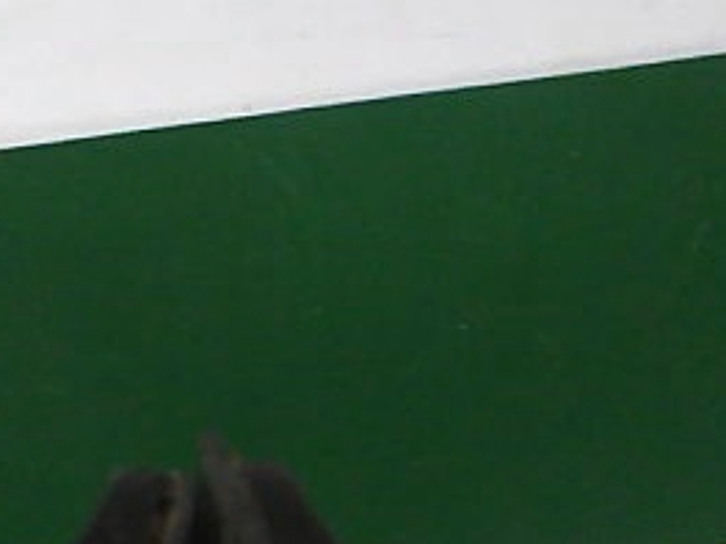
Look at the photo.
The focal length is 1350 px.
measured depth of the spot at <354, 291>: 0.35 meters.
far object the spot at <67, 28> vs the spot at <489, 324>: The spot at <67, 28>.
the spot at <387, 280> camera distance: 0.36 meters.
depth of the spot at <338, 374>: 0.34 meters.
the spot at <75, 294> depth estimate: 0.34 meters.
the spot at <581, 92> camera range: 0.40 meters.
